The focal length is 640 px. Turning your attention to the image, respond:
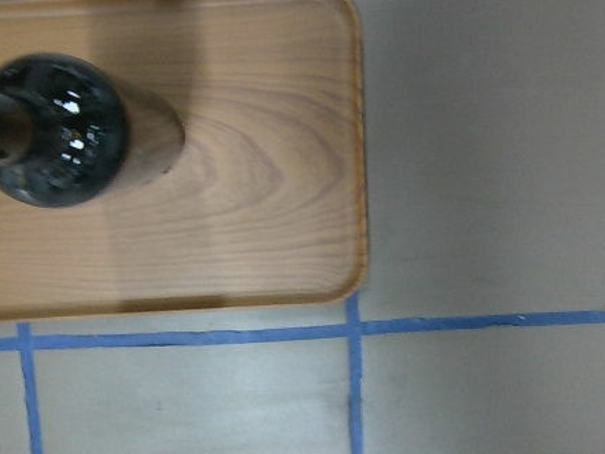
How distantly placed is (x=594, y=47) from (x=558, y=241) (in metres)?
0.136

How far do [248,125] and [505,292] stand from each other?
0.221m

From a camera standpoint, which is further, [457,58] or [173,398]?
[173,398]

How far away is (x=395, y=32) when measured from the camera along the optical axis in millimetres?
440

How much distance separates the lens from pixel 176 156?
442 millimetres

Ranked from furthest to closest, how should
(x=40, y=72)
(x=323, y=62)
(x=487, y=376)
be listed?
1. (x=487, y=376)
2. (x=323, y=62)
3. (x=40, y=72)

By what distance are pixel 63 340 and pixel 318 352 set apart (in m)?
0.189

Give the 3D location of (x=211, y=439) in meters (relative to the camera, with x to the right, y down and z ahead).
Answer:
(-0.069, 0.162, 0.480)

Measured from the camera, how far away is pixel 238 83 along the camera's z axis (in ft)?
1.454

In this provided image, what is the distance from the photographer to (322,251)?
1.498 feet

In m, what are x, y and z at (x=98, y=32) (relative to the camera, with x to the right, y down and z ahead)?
(-0.140, -0.133, 0.440)

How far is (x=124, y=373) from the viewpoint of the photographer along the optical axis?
474 millimetres

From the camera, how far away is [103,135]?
0.920ft

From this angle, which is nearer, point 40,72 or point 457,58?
point 40,72

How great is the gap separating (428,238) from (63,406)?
0.984ft

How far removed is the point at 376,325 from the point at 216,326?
4.63 inches

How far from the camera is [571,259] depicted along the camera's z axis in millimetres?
459

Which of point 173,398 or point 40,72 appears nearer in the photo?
point 40,72

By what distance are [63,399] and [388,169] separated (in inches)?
11.66

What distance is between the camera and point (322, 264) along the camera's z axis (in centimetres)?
45.8

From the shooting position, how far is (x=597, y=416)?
0.474 m

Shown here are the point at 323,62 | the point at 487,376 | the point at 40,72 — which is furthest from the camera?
the point at 487,376

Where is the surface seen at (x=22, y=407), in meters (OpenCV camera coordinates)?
(-0.211, 0.137, 0.479)
